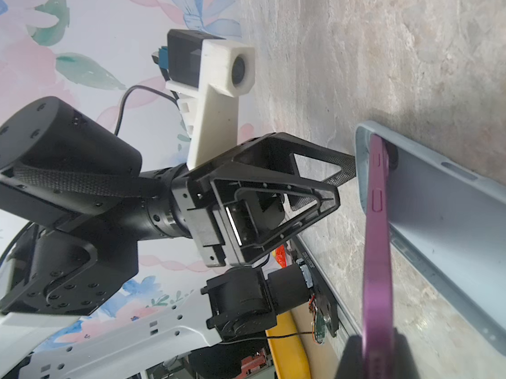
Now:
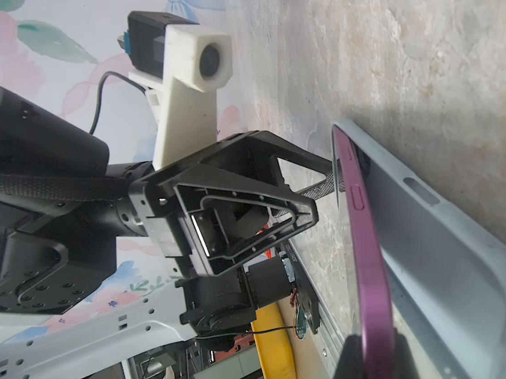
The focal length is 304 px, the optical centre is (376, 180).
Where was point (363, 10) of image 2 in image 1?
[380, 25]
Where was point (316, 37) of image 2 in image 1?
[336, 52]
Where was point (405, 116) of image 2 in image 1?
[420, 112]
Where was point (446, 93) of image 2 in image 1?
[455, 88]
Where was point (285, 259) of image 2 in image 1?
[303, 266]
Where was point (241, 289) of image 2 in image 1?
[262, 294]
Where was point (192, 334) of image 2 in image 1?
[217, 339]
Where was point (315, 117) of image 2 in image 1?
[334, 124]
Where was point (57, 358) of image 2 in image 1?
[94, 363]
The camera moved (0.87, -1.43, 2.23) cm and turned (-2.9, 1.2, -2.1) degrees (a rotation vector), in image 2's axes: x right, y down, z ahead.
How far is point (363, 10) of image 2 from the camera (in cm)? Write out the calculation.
Match in image 1: (380, 25)
Lens distortion: small, but non-square pixels can throw off triangulation
Depth ≈ 15.5 cm
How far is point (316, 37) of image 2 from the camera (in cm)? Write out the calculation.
Match in image 1: (336, 52)
Lens distortion: small, but non-square pixels can throw off triangulation
Depth ≈ 21.5 cm
